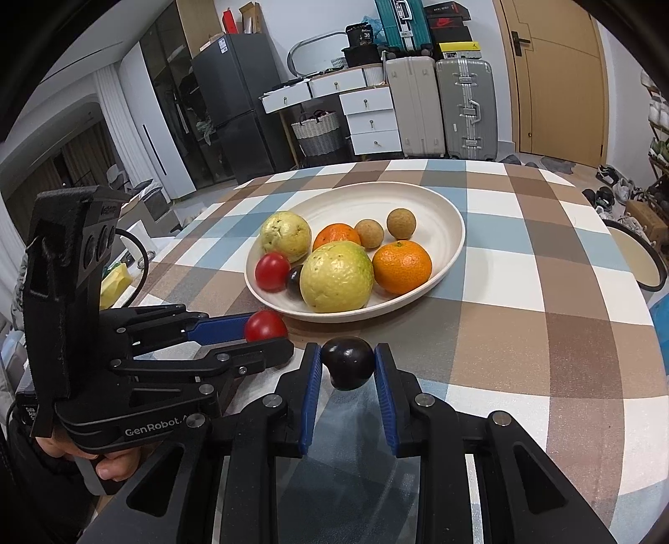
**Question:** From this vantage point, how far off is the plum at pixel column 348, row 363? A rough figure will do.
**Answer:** 0.11m

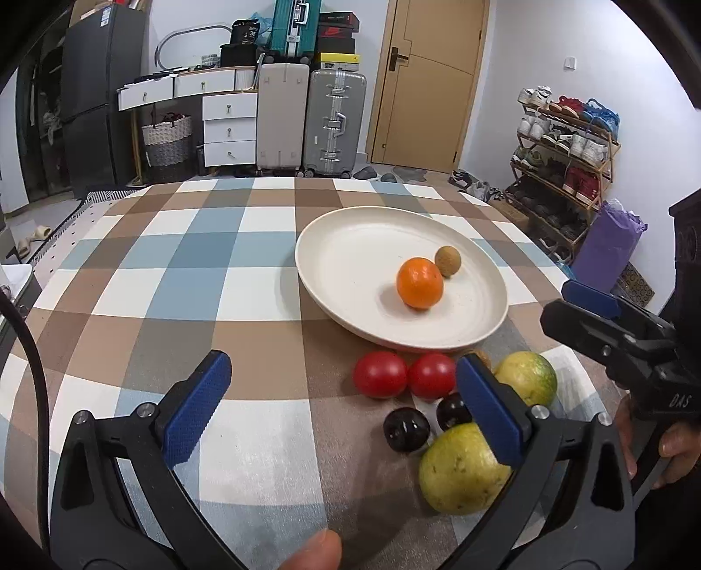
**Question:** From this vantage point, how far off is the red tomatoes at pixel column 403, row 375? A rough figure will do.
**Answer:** 0.15m

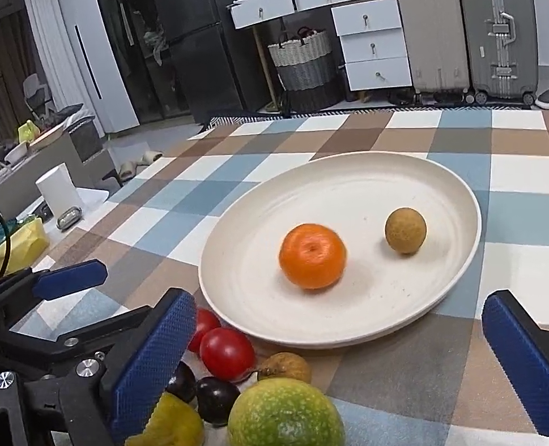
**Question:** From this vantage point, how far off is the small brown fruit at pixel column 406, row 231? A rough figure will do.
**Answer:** 0.21m

